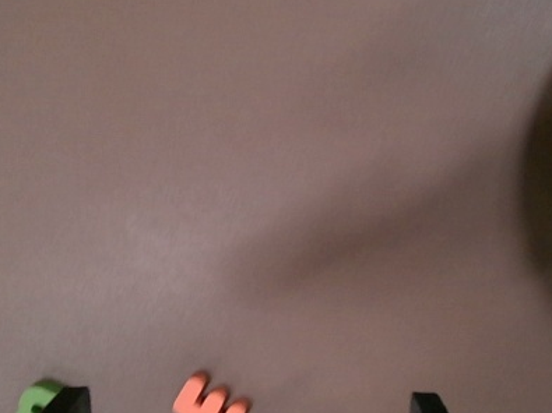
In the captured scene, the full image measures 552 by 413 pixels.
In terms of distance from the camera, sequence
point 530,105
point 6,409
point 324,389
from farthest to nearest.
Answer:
point 6,409 → point 324,389 → point 530,105

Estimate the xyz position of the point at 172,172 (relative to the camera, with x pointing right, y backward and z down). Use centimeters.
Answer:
(-4.8, -25.3, -1.6)

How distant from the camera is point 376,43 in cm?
23.7

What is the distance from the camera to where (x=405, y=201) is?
242 millimetres

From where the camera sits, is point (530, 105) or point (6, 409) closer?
point (530, 105)

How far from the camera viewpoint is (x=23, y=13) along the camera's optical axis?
25.4cm

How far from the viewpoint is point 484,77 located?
0.233 meters

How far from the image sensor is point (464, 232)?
24.0 centimetres

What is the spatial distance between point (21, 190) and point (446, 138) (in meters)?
0.200

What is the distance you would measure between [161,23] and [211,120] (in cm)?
5.0

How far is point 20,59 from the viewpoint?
0.257m

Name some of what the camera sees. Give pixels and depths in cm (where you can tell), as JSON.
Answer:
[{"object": "green letter", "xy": [38, 402]}, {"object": "orange letter", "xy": [213, 408], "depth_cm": 25.3}]

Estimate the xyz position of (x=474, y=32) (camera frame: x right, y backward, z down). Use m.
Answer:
(0.085, -0.232, -0.075)

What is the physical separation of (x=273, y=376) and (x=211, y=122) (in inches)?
4.83

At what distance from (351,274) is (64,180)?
0.142 meters

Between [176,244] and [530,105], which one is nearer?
[530,105]

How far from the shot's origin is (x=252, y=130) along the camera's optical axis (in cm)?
24.7

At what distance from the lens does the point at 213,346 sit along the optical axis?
25.8cm
